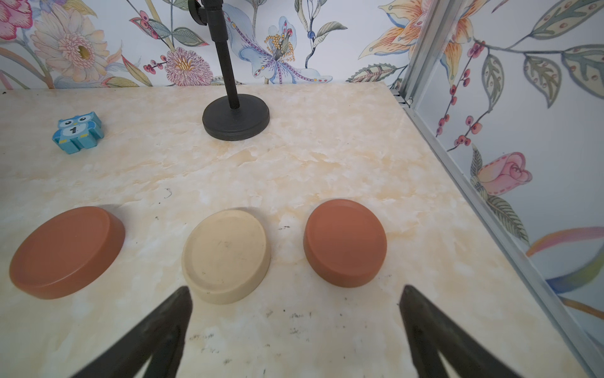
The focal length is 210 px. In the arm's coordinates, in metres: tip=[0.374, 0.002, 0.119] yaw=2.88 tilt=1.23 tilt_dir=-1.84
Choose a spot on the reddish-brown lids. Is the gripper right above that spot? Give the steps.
Reddish-brown lids: pixel (66, 250)
Spot straight below the gripper: (294, 346)
Offset right in the image ≈ -0.216 m
Offset up in the image ≈ 0.063 m
Image right, in the arm's axes = (cos(yaw), sin(yaw)) = (cos(2.88), sin(2.88)) = (-0.966, 0.259)
Image up, in the arm's axes = (-sin(yaw), cos(yaw)) = (-0.259, -0.966)
Move = offset right · image right + offset up · image up = -0.216 · (-0.966, 0.259) + 0.063 · (-0.259, -0.966) = (0.192, -0.117) m
New position = tip + move = (0.374, 0.002) + (0.192, -0.117) = (0.566, -0.115) m
Length of the move = √(0.192² + (-0.117)²) = 0.225 m
Lined up (within 0.02 m)? 0.225 ≥ 0.02, so no
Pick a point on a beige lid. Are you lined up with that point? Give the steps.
Beige lid: pixel (225, 255)
Spot straight below the gripper: (294, 346)
Offset right in the image ≈ -0.065 m
Offset up in the image ≈ 0.062 m
Image right, in the arm's axes = (cos(yaw), sin(yaw)) = (cos(2.88), sin(2.88)) = (-0.966, 0.259)
Image up, in the arm's axes = (-sin(yaw), cos(yaw)) = (-0.259, -0.966)
Move = offset right · image right + offset up · image up = -0.065 · (-0.966, 0.259) + 0.062 · (-0.259, -0.966) = (0.047, -0.077) m
New position = tip + move = (0.374, 0.002) + (0.047, -0.077) = (0.421, -0.075) m
Length of the move = √(0.047² + (-0.077)²) = 0.090 m
Lined up (within 0.02 m)? 0.090 ≥ 0.02, so no
